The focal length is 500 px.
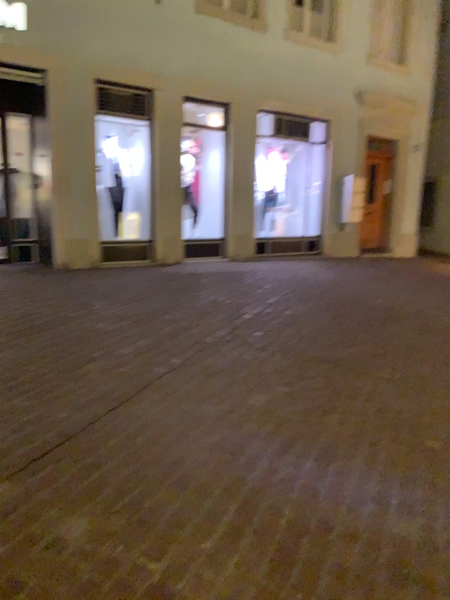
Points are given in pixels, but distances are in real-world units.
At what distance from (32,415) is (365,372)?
2.48 meters

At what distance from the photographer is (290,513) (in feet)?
7.17

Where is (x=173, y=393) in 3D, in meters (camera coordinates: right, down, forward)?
(-0.32, 0.64, 3.19)

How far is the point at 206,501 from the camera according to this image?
2.19 meters

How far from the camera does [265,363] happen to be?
3920mm

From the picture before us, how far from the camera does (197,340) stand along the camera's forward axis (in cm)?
423

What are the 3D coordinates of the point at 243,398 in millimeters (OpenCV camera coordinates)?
(128, 683, 3252)

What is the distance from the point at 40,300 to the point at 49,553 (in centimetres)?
327

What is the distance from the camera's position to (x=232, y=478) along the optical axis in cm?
240

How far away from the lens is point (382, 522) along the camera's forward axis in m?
2.22

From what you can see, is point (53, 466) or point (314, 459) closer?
point (53, 466)

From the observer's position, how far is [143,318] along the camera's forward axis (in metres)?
4.59

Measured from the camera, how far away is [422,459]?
8.98 ft

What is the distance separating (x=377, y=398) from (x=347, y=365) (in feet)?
2.02

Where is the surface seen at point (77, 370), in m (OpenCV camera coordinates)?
(-0.99, 0.52, 3.36)

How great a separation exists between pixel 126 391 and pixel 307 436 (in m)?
1.14

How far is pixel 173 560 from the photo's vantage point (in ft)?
6.01

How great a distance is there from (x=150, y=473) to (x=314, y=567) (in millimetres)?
849

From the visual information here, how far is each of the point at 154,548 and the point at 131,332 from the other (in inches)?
96.8
